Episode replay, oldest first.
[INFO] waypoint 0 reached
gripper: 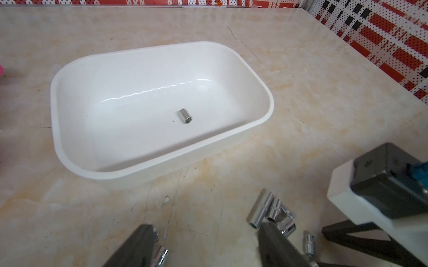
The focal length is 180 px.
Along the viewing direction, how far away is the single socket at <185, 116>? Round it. 27 centimetres.
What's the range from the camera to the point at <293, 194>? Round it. 24 centimetres.
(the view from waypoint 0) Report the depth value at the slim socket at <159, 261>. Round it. 17 centimetres.
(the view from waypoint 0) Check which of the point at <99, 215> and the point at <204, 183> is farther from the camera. The point at <204, 183>.
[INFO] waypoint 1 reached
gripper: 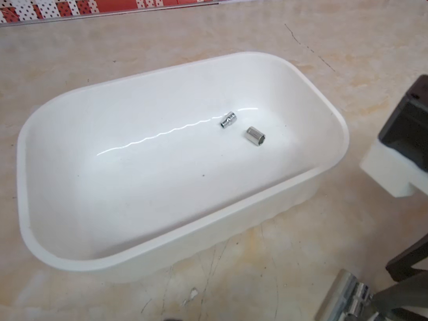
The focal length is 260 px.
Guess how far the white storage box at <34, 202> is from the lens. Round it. 20 centimetres.
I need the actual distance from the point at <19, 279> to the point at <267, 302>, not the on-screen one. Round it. 19 centimetres.
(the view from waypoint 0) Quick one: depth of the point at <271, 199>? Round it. 23 centimetres.
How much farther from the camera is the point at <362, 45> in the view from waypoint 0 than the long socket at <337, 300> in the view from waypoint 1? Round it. 41 centimetres.
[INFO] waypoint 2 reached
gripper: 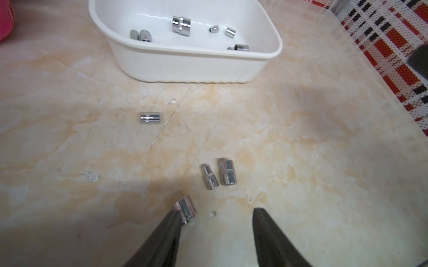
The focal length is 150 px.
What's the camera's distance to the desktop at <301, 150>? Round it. 24 centimetres.
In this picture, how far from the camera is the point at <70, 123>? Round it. 16 centimetres.
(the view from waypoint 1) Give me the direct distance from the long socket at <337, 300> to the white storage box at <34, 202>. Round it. 22 centimetres.
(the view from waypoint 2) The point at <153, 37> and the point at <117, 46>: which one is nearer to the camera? The point at <117, 46>.
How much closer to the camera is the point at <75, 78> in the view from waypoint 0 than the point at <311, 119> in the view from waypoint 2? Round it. 8 centimetres.
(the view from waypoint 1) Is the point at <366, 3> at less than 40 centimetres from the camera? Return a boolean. False
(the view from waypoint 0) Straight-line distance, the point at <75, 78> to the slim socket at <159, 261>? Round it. 21 centimetres.
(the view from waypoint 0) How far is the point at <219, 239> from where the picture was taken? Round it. 19 centimetres.
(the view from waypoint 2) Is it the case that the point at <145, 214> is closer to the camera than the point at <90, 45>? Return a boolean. True
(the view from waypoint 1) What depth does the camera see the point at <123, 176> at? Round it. 28 centimetres.
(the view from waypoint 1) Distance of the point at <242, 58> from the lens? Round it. 29 centimetres.
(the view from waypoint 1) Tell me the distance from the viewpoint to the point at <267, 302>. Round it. 20 centimetres.
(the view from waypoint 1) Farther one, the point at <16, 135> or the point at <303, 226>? The point at <16, 135>.
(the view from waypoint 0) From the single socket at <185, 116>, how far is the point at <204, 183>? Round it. 10 centimetres.
